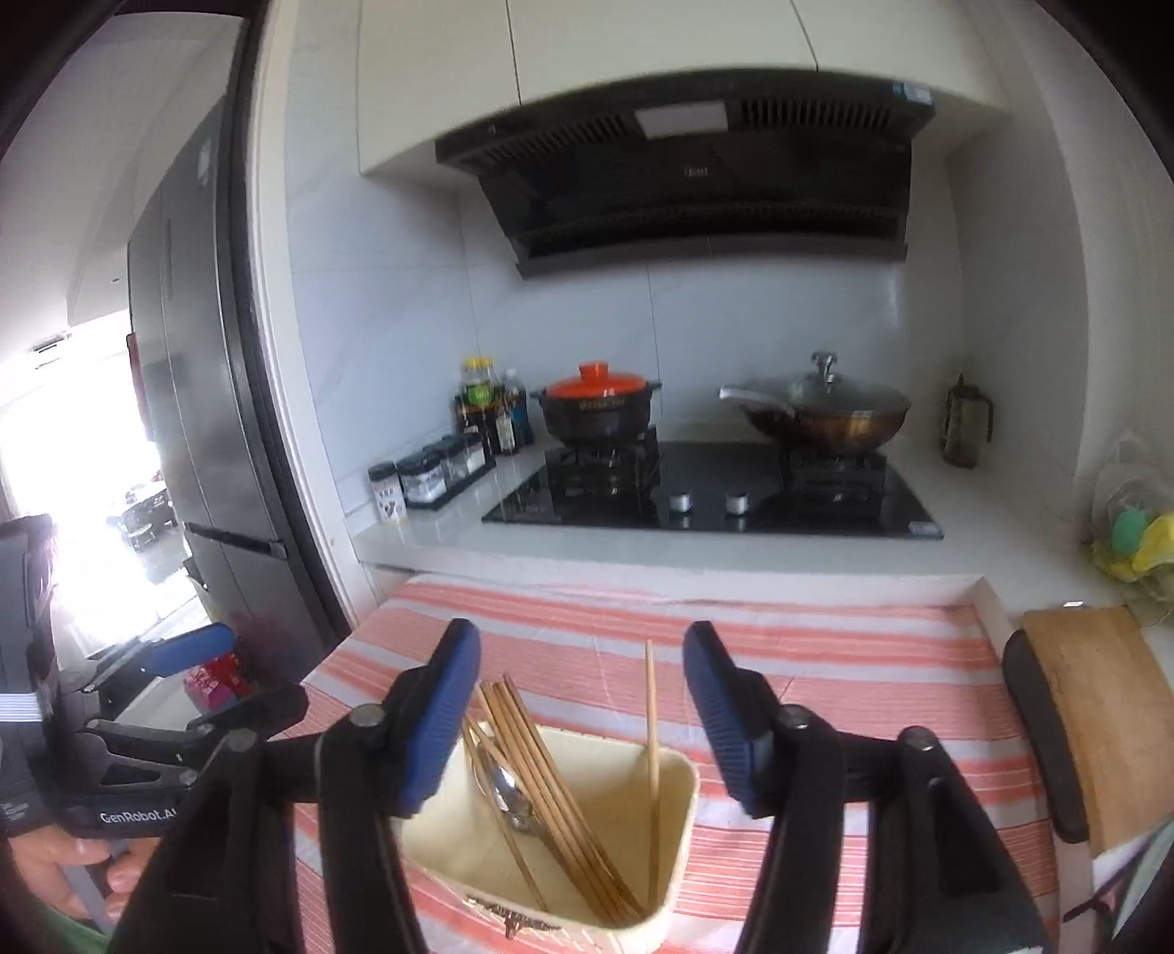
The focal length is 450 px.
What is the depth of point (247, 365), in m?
0.607
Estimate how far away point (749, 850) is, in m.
0.259
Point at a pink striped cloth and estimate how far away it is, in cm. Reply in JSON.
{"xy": [882, 671], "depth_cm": 39.4}
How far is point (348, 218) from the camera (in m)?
0.667
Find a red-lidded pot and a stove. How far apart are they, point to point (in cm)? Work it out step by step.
Red-lidded pot: at (596, 409), depth ≈ 77.6 cm
Stove: at (650, 485), depth ≈ 81.6 cm
Offset across the image ≈ 16.5 cm
Depth offset = 81.6 − 77.6 = 4.0 cm
Total distance = √(offset across the image² + depth offset²) = √(16.5² + 4.0²) = 17.0 cm
